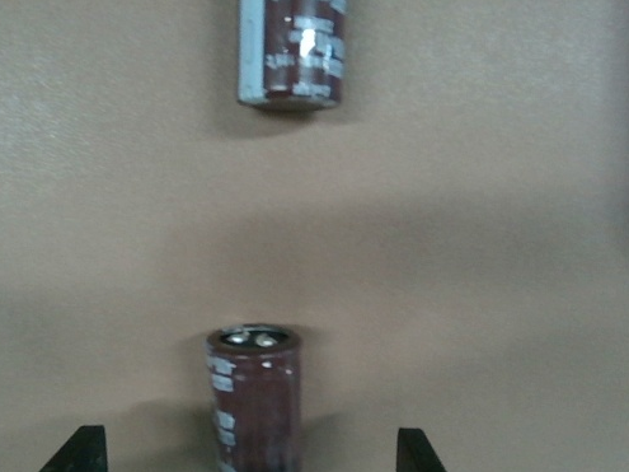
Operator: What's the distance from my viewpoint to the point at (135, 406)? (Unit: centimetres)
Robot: 15.9 centimetres
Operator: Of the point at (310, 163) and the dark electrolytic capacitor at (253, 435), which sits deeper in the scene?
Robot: the point at (310, 163)
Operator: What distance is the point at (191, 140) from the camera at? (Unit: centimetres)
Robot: 15.3 centimetres
